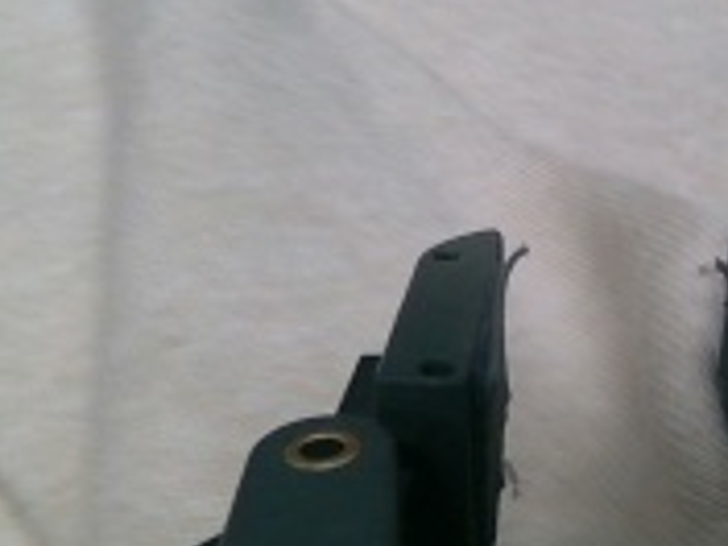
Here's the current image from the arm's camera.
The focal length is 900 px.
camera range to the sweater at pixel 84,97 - 224 mm
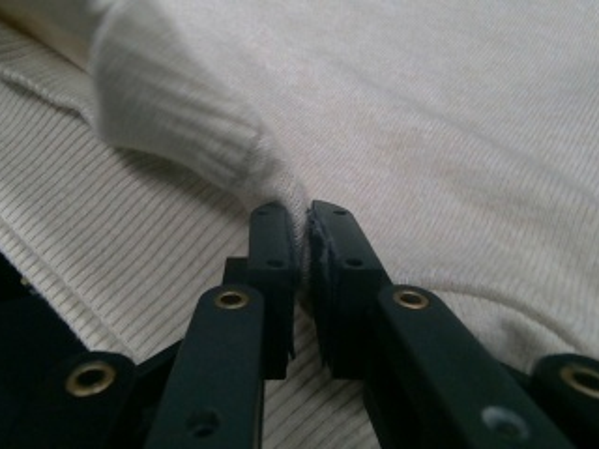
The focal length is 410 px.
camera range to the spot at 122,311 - 107 mm
